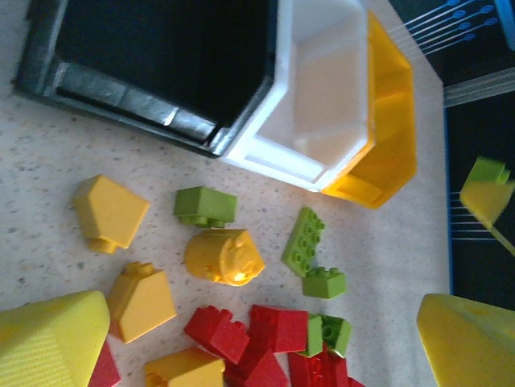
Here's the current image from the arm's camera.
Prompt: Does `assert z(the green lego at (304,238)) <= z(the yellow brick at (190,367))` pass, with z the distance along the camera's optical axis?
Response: No.

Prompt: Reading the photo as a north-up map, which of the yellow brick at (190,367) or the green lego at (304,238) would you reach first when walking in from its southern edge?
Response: The yellow brick.

